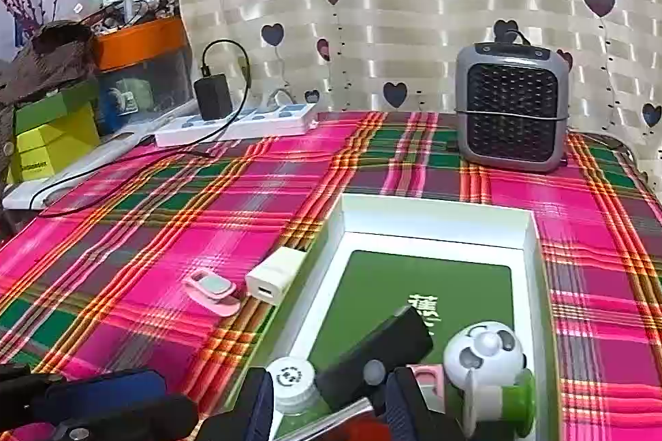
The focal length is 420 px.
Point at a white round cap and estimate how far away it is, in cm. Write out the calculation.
Pixel: (292, 372)
Opposite edges: (287, 355), (299, 412)
Span in pixels = √((299 - 287)² + (412 - 355)²) = 58 px
True span ≈ 3.0 cm
Distance = focal length · true span / span in pixels = 420 · 3.0 / 58 = 21.7 cm
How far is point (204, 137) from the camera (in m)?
0.58
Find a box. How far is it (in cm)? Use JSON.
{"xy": [496, 237], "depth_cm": 29.4}
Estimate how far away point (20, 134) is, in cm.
58.3
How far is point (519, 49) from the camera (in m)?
0.34
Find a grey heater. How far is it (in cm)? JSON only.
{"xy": [511, 90], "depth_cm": 35.1}
